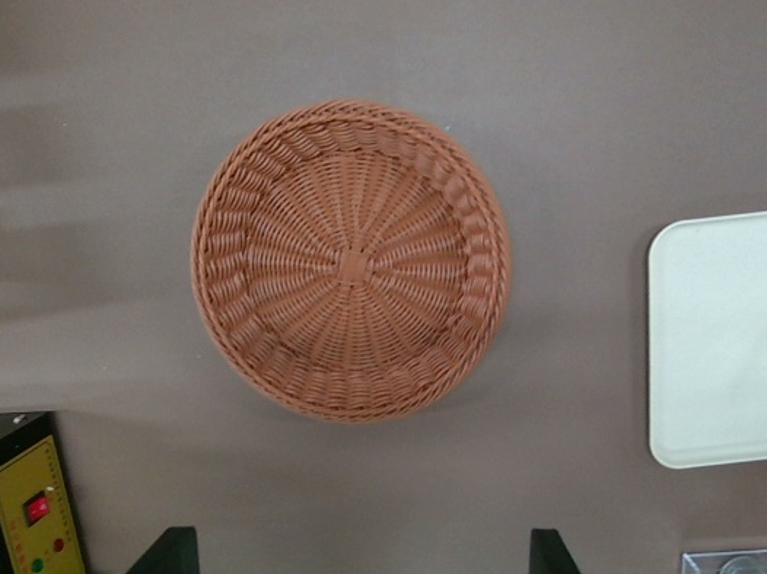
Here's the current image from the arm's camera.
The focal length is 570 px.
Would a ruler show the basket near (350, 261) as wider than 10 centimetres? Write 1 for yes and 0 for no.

1

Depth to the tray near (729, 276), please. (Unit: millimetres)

It's about 567 millimetres away.

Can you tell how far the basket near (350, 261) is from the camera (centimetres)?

Its depth is about 55.9 centimetres.

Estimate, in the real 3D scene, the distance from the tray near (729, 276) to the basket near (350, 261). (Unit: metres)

About 0.381 metres, straight-line.

